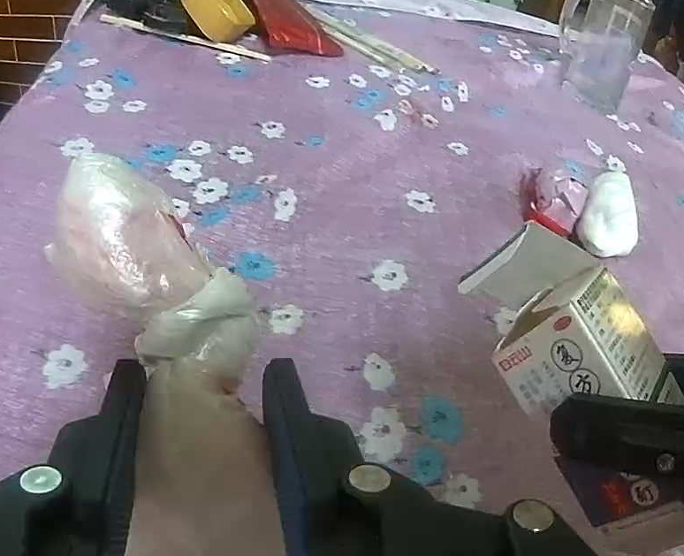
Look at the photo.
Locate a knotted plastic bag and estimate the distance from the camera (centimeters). <148, 263>, 10.9 centimeters
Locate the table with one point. <387, 140>
